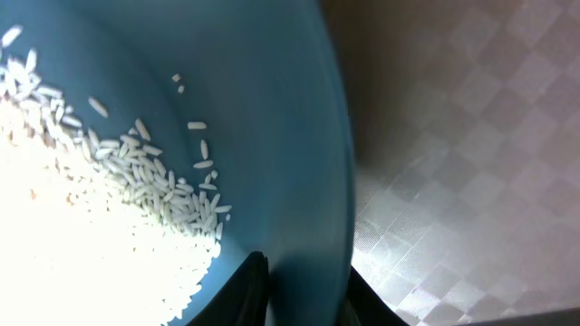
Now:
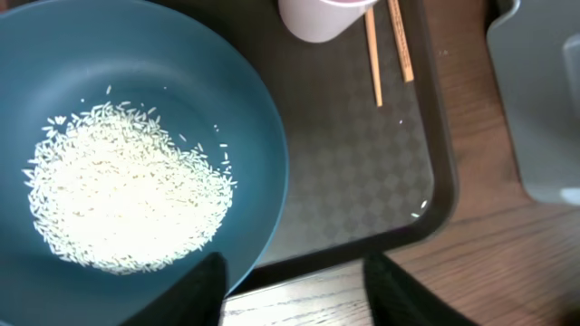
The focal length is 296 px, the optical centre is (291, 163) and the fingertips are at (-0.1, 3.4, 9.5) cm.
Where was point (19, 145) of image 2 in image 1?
out of view
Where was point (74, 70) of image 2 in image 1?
out of view
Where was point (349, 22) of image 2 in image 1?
out of view
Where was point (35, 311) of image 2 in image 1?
out of view
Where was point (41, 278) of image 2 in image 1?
out of view
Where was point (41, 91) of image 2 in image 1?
out of view
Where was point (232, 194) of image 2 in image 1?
[220, 231]
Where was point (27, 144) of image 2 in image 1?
out of view
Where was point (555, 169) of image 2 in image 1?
out of view
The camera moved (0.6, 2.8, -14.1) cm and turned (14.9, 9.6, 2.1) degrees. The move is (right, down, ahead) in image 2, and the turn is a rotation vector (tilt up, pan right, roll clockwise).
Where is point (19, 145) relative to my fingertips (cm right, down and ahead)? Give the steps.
Same point in image 1: out of view, so can't triangulate
Depth by eye ≈ 19.6 cm
Right of the camera ≈ -18.3 cm
Down from the camera ≈ -1.2 cm
From the fingertips = (right, down, depth) − fingertips = (-18.3, -1.2, 19.6) − (-0.1, 3.4, 9.5) = (-18.2, -4.6, 10.1) cm
Is that point where the fingertips would close? no
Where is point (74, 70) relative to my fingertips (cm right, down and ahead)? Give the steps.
Same point in image 1: out of view, so can't triangulate
Depth by eye ≈ 20.1 cm
Right of the camera ≈ -15.0 cm
Down from the camera ≈ -6.5 cm
From the fingertips = (right, down, depth) − fingertips = (-15.0, -6.5, 20.1) − (-0.1, 3.4, 9.5) = (-14.9, -9.9, 10.6) cm
Is that point where the fingertips would close? no
